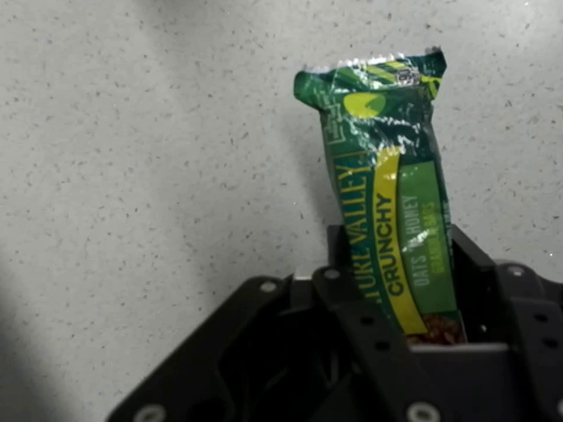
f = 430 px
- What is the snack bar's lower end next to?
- The black gripper
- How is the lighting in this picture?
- Rather dim, with shiny glints on the wrapper
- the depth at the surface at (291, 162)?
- 9.6 inches
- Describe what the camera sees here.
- A black gripper is at the bottom of the view, around the lower end of a green Nature Valley Crunchy bar in its wrapper. Behind it is a pale grey speckled surface with some soft shadows.
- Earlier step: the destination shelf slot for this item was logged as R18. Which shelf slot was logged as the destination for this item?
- The destination shelf slot was logged as R18.
